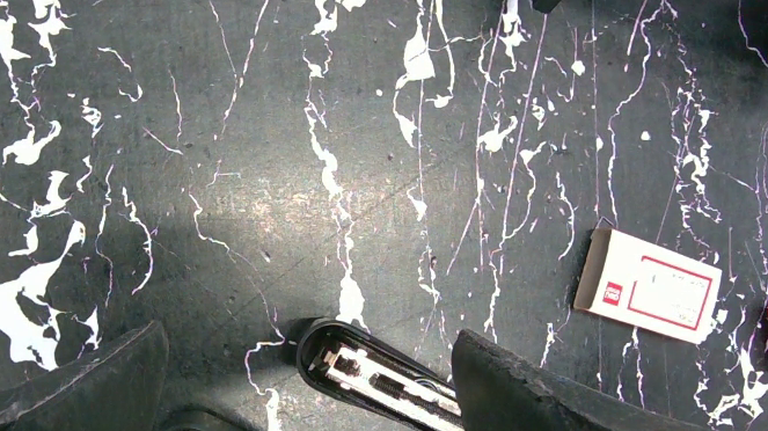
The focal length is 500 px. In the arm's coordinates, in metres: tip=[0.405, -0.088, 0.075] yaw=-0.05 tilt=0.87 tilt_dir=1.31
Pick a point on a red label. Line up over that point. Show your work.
Red label: at (613, 291)
Spot straight below the gripper: (273, 316)
Error right in the picture ~ 0.156 m
Error up in the picture ~ 0.009 m
Picture right, in the arm's axes = (cos(yaw), sin(yaw)) = (cos(-0.05), sin(-0.05)) = (0.999, -0.050)
Picture up, in the arm's axes = (-sin(yaw), cos(yaw)) = (0.050, 0.999)
Move = error right * picture right + error up * picture up = 0.156 * (0.999, -0.050) + 0.009 * (0.050, 0.999) = (0.156, 0.001) m
New position = tip + move = (0.405, -0.088) + (0.156, 0.001) = (0.561, -0.087) m
Length of the move = sqrt(0.156**2 + 0.001**2) = 0.156 m
Lined up already (within 0.02 m)? 0.156 >= 0.02, so no
